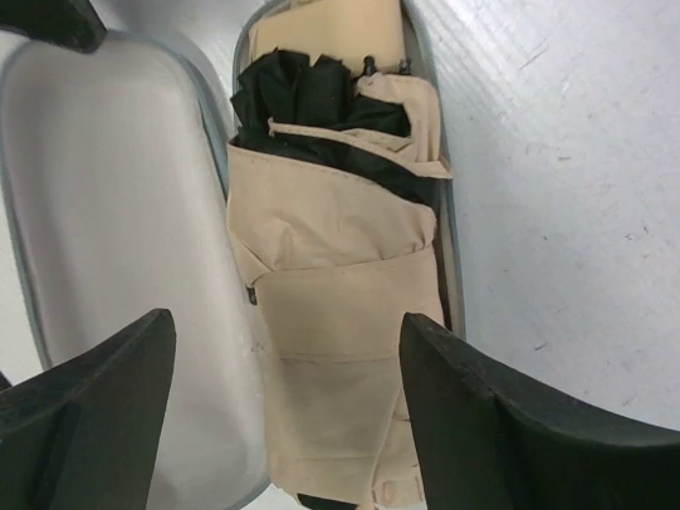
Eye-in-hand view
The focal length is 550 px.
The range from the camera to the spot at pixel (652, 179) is 19.5cm.
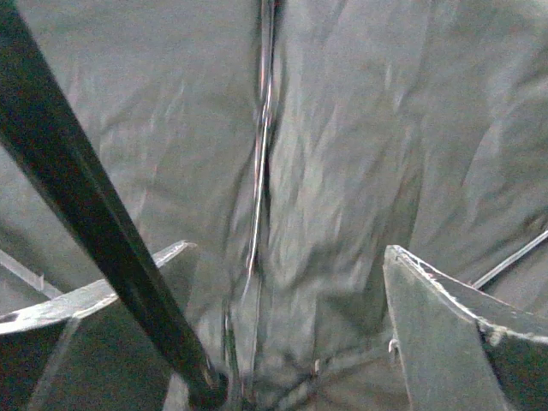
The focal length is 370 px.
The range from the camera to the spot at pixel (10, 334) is 6.1cm.
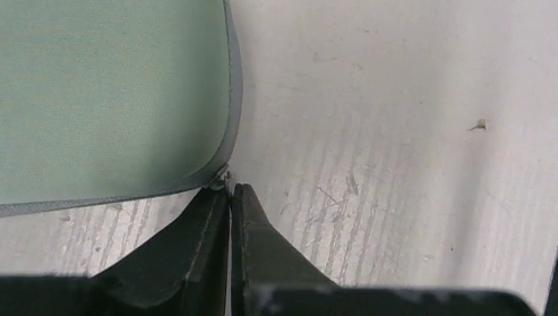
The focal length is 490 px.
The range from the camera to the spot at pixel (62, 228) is 15.5cm.
